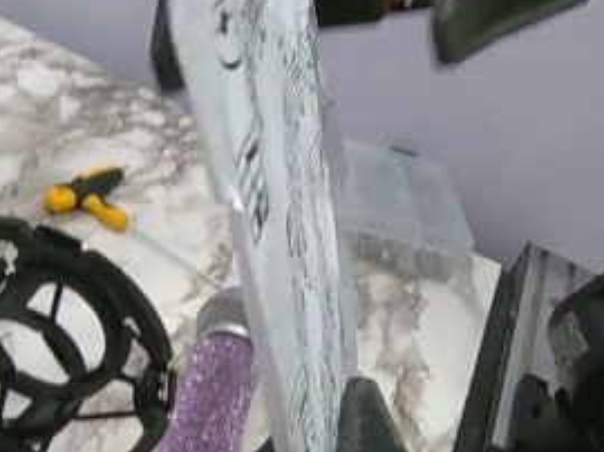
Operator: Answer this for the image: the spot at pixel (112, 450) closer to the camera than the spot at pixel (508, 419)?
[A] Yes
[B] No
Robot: A
